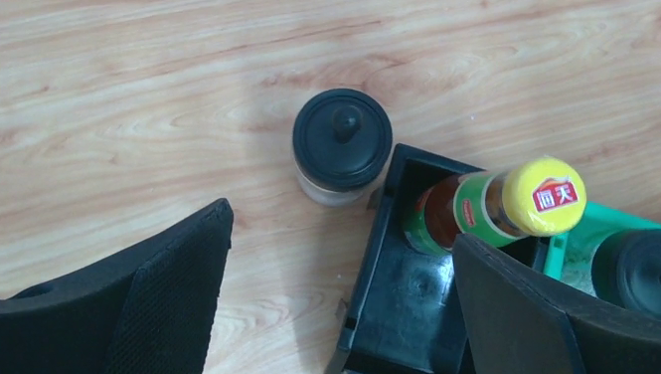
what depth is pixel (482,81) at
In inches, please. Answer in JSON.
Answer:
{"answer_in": 15.2}
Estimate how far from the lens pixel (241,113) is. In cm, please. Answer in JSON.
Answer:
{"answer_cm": 37.3}
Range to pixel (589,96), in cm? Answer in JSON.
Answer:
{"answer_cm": 38.8}
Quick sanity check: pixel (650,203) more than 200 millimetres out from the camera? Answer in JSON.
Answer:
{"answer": true}
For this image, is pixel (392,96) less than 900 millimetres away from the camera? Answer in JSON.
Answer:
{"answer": true}
